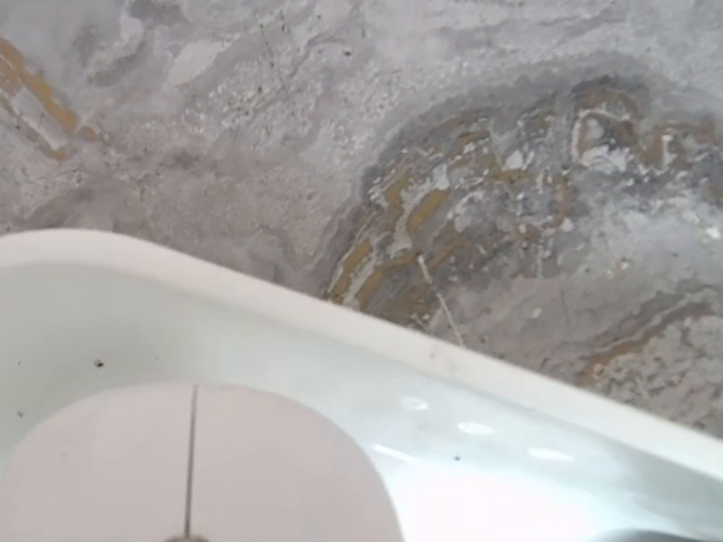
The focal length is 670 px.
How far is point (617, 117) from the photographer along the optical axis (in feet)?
0.653

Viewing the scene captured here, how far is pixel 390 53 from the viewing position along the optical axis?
0.621 feet

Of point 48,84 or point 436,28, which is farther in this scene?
point 436,28

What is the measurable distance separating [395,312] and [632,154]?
7.2 cm

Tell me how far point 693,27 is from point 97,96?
156 mm

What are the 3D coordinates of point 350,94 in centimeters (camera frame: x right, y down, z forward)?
(-0.5, -4.3, 18.5)

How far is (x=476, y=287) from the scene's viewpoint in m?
0.185

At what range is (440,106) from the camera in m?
0.190

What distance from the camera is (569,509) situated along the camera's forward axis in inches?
7.10

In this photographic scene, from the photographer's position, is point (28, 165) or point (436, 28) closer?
point (28, 165)

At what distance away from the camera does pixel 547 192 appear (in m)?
0.192

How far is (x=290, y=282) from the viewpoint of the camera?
175 millimetres

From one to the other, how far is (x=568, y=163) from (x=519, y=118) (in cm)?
1.6

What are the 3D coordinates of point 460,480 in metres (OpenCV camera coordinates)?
(0.023, 0.049, 0.175)

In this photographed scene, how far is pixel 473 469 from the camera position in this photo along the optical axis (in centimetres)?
17.7

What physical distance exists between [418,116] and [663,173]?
0.063 metres

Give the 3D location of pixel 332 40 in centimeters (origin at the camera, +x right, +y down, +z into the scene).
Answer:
(-1.0, -5.7, 18.6)

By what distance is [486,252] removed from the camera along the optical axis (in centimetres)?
18.7

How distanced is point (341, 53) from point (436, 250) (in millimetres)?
55

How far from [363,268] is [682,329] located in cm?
8.0
